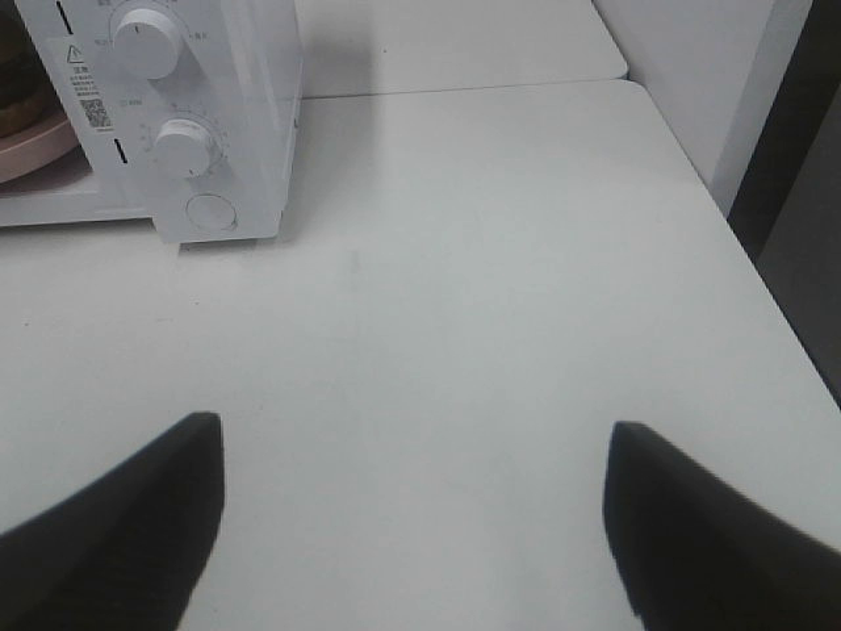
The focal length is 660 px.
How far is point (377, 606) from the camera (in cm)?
33.9
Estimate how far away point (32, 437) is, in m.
0.418
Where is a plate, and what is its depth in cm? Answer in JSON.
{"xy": [33, 150], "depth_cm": 50.8}
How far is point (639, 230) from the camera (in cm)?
53.3
